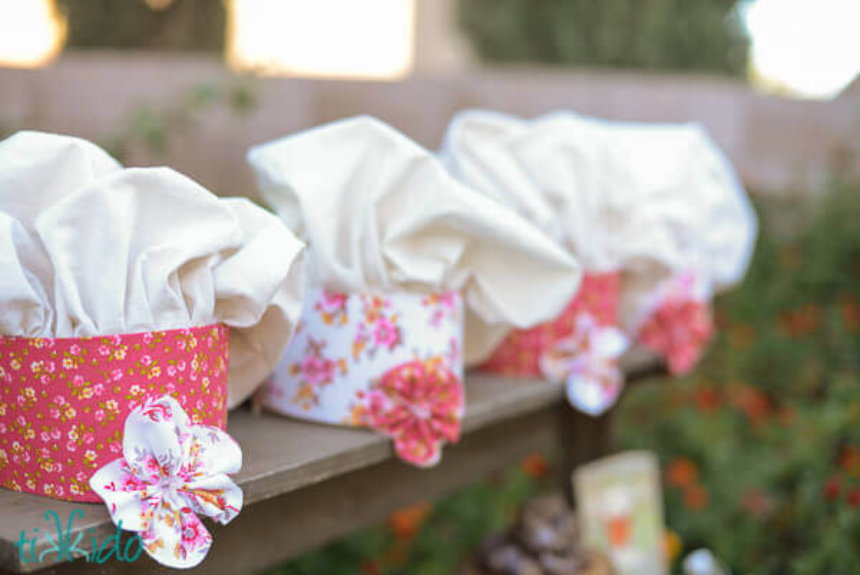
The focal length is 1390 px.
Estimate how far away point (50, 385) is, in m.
0.938
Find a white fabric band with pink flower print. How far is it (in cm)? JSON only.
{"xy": [377, 367], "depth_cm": 113.9}
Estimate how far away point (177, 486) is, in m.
0.939
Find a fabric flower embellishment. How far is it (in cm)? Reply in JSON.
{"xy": [171, 482], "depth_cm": 93.8}
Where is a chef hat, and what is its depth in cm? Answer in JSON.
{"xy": [397, 273], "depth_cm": 113.6}
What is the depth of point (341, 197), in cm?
115.0
